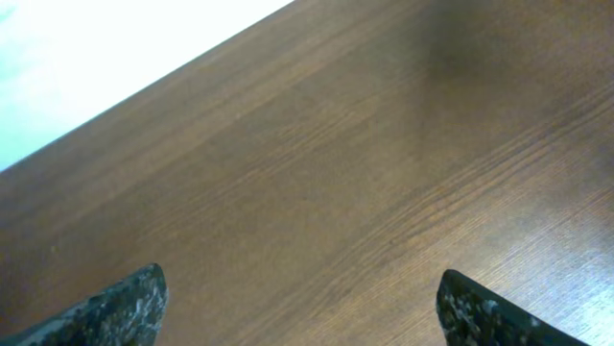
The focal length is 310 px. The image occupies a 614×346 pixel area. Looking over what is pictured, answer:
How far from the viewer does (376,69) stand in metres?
0.45

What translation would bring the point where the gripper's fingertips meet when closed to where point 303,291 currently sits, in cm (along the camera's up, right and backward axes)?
(-10.0, -0.4, -25.7)

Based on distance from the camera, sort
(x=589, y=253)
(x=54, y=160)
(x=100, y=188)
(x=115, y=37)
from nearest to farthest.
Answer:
(x=589, y=253), (x=115, y=37), (x=100, y=188), (x=54, y=160)

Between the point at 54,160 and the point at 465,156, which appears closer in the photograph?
the point at 465,156

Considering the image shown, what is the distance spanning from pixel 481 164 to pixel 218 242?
337 mm

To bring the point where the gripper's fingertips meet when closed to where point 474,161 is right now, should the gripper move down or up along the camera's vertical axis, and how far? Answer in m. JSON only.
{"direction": "up", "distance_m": 0.048}

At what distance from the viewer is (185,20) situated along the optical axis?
44.8cm

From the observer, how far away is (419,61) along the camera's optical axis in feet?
1.46

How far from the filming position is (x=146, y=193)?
42.9cm

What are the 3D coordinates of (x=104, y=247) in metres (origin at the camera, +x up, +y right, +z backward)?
(-0.097, -0.269, -0.408)

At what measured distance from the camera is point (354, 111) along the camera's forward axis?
429 mm

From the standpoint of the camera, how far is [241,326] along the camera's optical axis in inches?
13.72

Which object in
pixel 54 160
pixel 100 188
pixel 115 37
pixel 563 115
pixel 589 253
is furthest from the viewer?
pixel 54 160

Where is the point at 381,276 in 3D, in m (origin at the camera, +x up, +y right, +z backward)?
(-0.114, 0.082, -0.347)

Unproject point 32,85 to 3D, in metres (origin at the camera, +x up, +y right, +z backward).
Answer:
(0.116, -0.360, -0.403)

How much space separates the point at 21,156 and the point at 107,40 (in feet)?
0.78

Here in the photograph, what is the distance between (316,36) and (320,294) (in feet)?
1.24

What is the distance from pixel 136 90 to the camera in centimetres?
49.5

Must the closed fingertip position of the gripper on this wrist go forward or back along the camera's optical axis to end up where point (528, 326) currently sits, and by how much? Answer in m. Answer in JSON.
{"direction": "back", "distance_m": 0.032}

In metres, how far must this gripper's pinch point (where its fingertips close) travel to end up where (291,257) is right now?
0.28

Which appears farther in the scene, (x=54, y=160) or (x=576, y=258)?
(x=54, y=160)

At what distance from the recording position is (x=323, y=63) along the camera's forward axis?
46.6 centimetres

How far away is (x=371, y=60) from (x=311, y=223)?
256 mm

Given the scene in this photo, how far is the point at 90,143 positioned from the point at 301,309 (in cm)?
40.3

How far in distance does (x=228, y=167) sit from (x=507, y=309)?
389mm

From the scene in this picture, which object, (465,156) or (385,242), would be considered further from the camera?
(465,156)

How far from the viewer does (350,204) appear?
0.38m
